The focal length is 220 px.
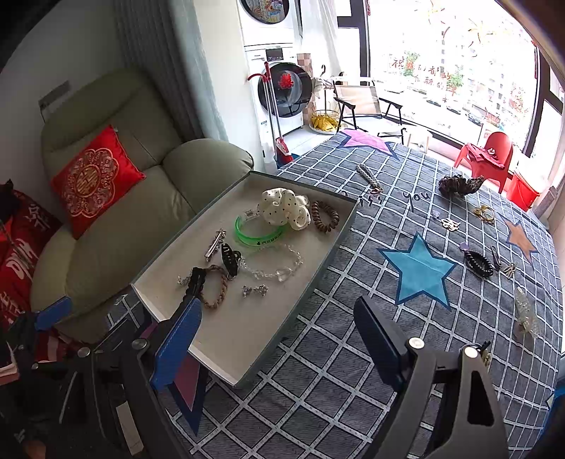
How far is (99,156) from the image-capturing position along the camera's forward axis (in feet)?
2.101

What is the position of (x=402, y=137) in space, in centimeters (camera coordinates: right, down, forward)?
(97.4, -80.1, 133.0)

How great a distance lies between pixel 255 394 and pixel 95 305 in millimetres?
635

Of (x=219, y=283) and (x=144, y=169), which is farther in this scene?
(x=144, y=169)

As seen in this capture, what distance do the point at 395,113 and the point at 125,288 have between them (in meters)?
2.071

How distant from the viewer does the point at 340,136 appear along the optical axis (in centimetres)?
54.0

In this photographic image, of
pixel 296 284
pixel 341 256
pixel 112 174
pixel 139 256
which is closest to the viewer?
pixel 296 284

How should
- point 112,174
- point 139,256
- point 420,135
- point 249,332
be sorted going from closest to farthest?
1. point 249,332
2. point 139,256
3. point 112,174
4. point 420,135

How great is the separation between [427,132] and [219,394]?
83.65 inches

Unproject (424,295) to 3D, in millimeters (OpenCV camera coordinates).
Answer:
(193, 71, 229)

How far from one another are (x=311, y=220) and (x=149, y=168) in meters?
0.884

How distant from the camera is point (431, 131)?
1.433 meters

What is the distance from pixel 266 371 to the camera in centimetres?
20.2

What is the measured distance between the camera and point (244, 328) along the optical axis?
9.32 inches

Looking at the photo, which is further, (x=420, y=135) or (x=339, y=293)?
(x=420, y=135)

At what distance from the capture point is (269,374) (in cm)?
20.0

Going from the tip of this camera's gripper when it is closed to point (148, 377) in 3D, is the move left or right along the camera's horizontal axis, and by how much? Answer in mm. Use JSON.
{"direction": "left", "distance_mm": 45}

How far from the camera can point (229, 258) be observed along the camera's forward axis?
0.278m

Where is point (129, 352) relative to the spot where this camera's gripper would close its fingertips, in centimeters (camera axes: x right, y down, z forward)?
(-5.8, 0.7, -6.7)

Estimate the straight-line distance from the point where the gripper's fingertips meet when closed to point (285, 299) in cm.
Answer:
13.0

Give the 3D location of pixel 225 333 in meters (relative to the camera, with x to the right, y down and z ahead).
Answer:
(-0.060, 0.108, 0.235)

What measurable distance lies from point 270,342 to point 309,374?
5.8cm

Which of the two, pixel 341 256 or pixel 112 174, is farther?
pixel 112 174

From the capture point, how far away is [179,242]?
0.316 meters

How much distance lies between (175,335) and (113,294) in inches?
25.75

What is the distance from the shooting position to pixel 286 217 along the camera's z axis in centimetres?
29.2

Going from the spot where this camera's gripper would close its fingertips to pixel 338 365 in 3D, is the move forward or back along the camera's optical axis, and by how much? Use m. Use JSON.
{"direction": "forward", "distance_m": 0.068}
